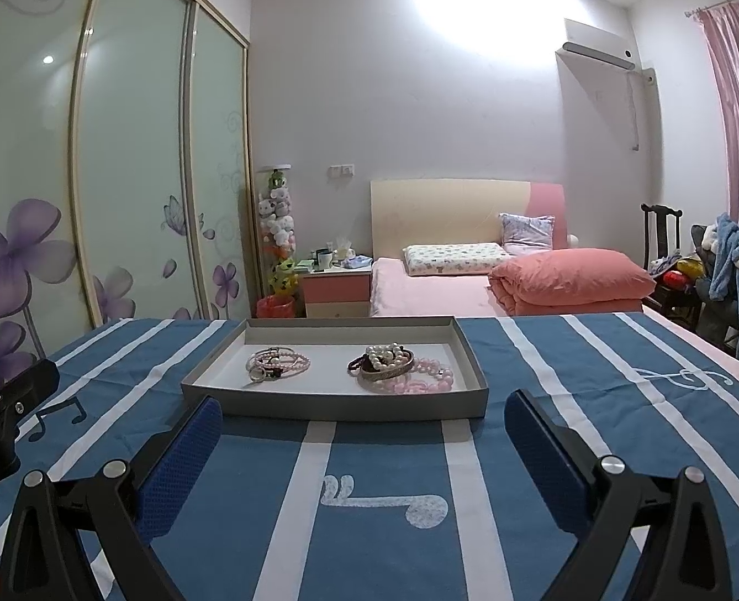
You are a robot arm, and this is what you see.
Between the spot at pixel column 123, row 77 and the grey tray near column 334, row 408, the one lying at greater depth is the spot at pixel column 123, row 77.
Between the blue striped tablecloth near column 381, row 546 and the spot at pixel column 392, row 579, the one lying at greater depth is the blue striped tablecloth near column 381, row 546.
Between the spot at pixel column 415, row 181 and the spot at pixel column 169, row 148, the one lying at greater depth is the spot at pixel column 415, row 181.
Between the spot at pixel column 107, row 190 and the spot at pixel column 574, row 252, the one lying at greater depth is the spot at pixel column 574, row 252.
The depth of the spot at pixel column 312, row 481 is 24.5 centimetres.
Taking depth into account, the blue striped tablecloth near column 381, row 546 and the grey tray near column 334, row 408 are 14.8 centimetres apart.
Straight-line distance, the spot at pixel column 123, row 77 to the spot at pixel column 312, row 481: 150.7 centimetres.
